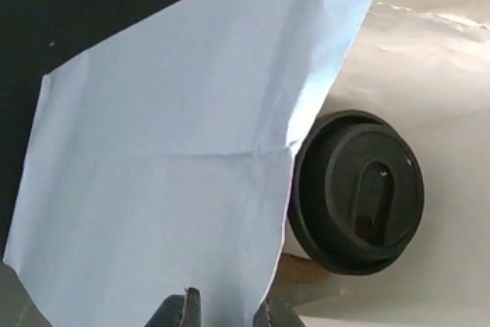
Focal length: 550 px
Does the black lid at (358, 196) fall inside the right half of the frame?
Answer: yes
In the camera's view, shifting the gripper which way, left or right, would narrow the sideways gap to the black lid?
Answer: right
With the camera turning rightward, would whatever is at the centre of the current view leave the shot later or earlier than the blue paper at (169, 130)?
Answer: later
